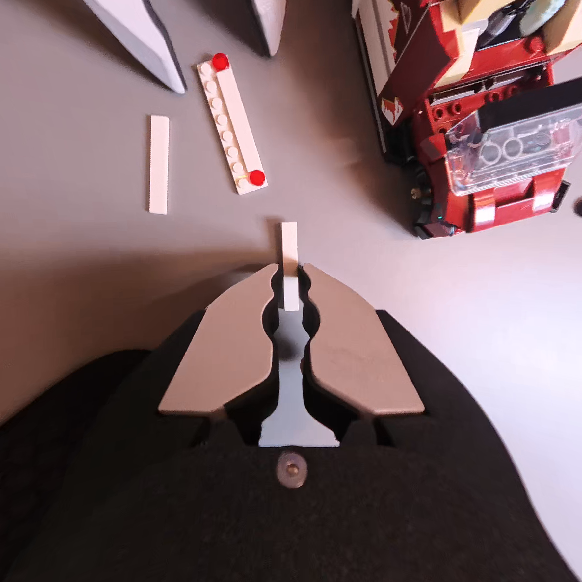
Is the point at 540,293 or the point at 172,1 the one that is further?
the point at 540,293

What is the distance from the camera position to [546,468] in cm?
16.6

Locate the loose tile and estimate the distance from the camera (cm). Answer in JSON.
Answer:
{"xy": [159, 164], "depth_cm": 13.6}

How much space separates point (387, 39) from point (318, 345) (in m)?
0.125

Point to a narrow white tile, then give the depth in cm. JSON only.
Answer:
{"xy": [289, 241], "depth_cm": 14.2}

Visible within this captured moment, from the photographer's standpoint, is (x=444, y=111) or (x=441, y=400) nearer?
(x=441, y=400)

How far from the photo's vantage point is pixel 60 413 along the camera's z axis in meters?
0.138

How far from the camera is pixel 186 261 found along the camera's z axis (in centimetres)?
14.6

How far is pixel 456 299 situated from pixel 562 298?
0.060 metres

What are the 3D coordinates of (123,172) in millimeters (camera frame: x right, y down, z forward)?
(-88, -63, 139)

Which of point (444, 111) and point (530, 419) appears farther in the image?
point (530, 419)

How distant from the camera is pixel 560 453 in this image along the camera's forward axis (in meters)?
0.164

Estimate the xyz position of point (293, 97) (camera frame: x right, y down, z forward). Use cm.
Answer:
(0.2, -9.9, 13.3)

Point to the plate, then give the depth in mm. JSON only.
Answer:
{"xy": [231, 123], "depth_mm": 134}

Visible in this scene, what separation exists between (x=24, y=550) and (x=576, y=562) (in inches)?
12.93

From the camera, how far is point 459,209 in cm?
10.9

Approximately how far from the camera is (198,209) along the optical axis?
0.466 ft

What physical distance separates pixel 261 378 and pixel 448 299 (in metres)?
0.126

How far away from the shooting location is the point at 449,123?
11.1 cm

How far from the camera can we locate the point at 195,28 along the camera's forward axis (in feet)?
0.420
